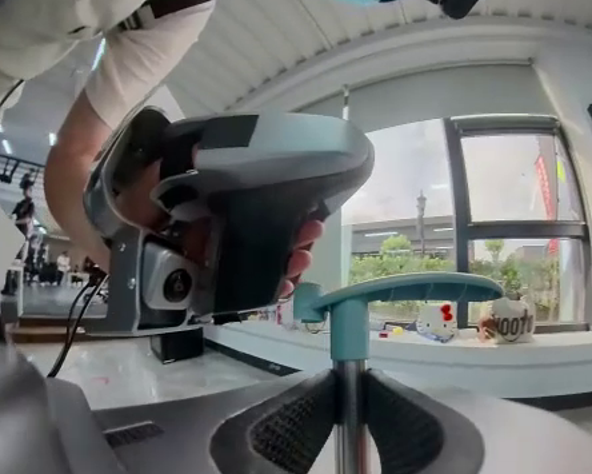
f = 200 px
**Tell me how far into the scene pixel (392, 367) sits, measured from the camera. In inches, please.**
Around 34.1 in

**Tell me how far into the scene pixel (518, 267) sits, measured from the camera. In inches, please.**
Around 31.6 in

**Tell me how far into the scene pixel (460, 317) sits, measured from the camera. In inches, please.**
Around 34.7 in

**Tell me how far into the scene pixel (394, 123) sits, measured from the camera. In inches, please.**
Around 57.6 in

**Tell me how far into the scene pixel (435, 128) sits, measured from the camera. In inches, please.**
Around 52.2 in

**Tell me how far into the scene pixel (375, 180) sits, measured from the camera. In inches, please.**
Around 62.3 in

